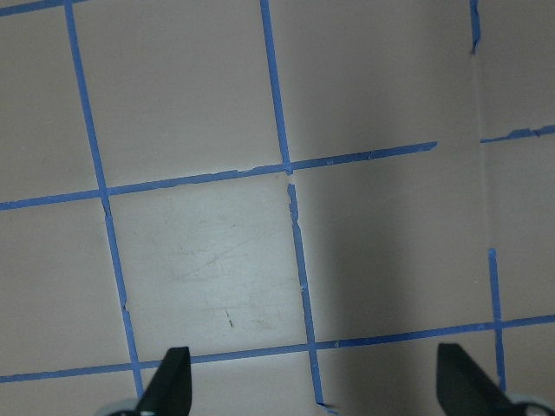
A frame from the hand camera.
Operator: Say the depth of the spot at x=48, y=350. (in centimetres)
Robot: About 54.8 centimetres from the camera.
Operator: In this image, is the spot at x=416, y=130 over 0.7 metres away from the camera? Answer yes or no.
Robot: no
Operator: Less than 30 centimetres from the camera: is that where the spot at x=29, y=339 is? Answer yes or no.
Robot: no
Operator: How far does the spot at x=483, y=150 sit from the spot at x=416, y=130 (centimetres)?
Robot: Just about 8.6 centimetres.
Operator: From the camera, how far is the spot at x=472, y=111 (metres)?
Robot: 0.487 metres.
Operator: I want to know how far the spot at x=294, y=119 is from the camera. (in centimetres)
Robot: I'd estimate 49.7 centimetres.
